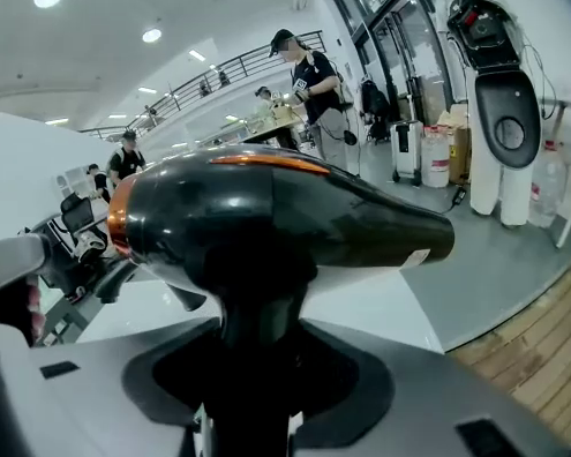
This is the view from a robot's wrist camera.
### Please identify which of the spot at pixel column 148, row 324 and the spot at pixel column 325, row 150 is nearest the camera. Answer in a sentence.
It looks like the spot at pixel column 148, row 324 is nearer.

### quick q: the spot at pixel column 209, row 100 under 40 feet from the cam? Yes or no?
yes

### What's the depth to the spot at pixel column 328, row 77? No need to be exact. Tell me briefly.
Around 4 feet.

### What is the distance between the spot at pixel column 148, row 324 and the spot at pixel column 220, row 109, measured point to point? No need to be exact. Answer in a sentence.
They're about 21 feet apart.

### What's the z-distance of the spot at pixel column 162, row 133 from the camera? No need to be exact. Tell me briefly.
About 16 feet.

### depth from camera for the spot at pixel column 225, row 95
No need to be exact. Answer in a sentence.
The depth is 15 feet.

### The spot at pixel column 220, row 109 is how far from the camera? No need to be exact. Tell me briefly.
Roughly 16 feet.

